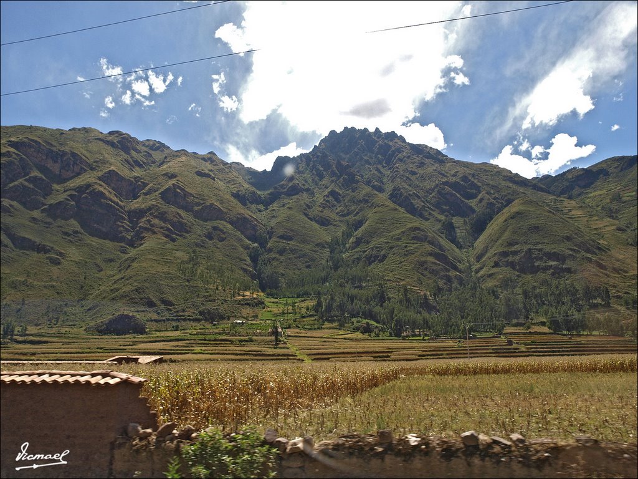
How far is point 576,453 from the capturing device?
23.4 feet

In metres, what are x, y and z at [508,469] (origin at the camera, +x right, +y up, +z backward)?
(3.34, -4.06, -7.16)

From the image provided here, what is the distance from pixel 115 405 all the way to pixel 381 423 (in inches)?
225

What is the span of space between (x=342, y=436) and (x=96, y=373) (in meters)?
5.85

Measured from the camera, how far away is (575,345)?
7256 cm

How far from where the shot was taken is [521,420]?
8914 mm

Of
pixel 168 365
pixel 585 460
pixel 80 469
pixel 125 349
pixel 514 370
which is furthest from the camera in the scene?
pixel 125 349

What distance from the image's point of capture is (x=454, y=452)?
24.2ft

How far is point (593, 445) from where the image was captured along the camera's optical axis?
7125 mm

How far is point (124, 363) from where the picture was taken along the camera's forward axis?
19438 mm

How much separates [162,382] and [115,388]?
12.6 feet

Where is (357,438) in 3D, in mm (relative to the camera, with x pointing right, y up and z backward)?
(746, -3815, -7758)

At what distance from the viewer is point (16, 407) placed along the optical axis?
340 inches

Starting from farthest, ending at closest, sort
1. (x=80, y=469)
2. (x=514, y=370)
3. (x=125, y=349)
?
1. (x=125, y=349)
2. (x=514, y=370)
3. (x=80, y=469)

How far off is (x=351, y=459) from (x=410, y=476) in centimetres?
111

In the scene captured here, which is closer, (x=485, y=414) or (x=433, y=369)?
(x=485, y=414)

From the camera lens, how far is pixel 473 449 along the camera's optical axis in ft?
24.1

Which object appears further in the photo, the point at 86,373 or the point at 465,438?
the point at 86,373

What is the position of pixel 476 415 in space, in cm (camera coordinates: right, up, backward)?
(369, -411, -946)

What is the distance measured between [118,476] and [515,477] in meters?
7.74

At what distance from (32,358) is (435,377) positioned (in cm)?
6104

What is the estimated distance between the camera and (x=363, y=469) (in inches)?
295

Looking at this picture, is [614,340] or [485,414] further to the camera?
[614,340]
